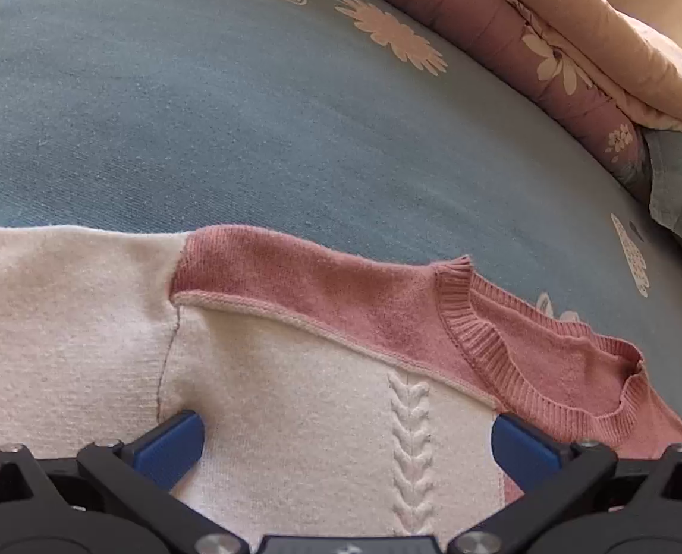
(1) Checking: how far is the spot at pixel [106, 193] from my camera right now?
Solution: Somewhere near 16.9 centimeters.
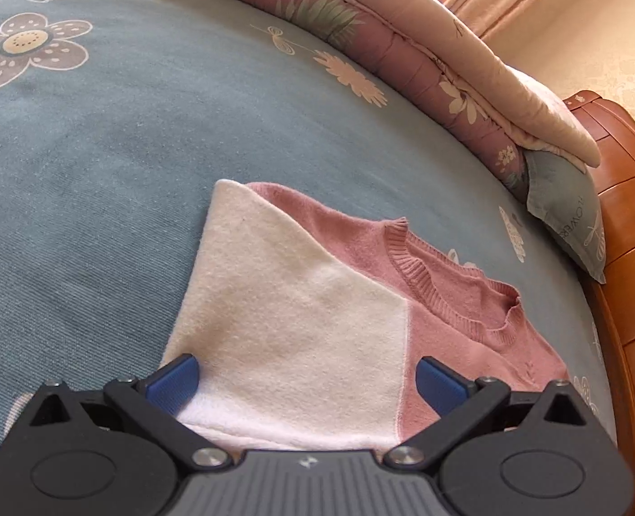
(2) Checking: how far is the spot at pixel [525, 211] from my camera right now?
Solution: Somewhere near 74.8 centimeters.
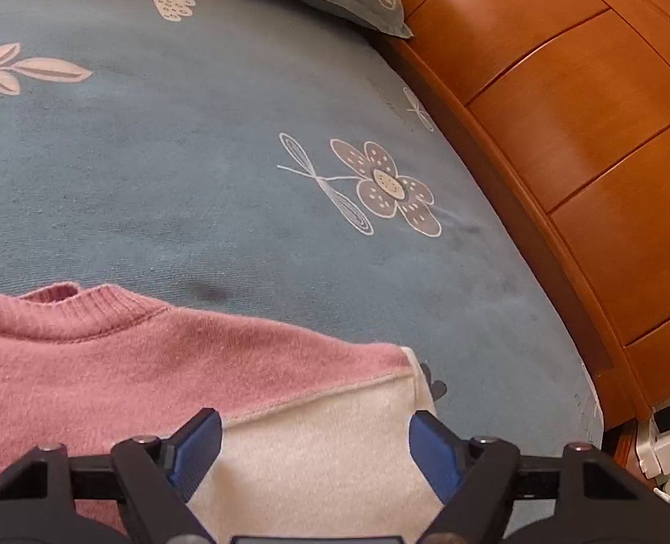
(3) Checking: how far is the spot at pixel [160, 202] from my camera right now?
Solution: Somewhere near 26.6 centimeters.
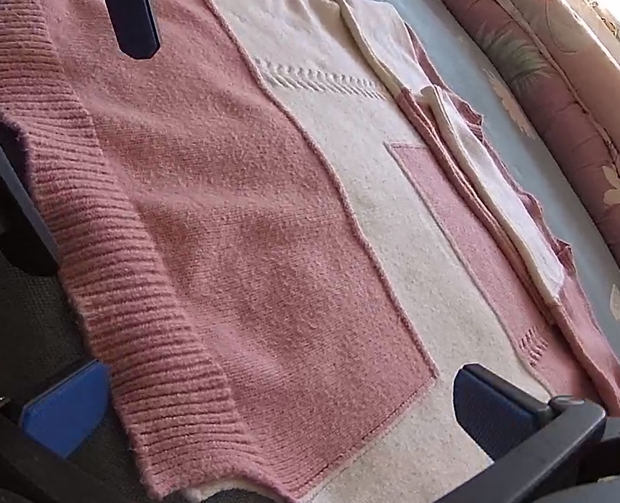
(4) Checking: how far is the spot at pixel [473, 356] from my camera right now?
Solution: Somewhere near 30.0 centimeters.
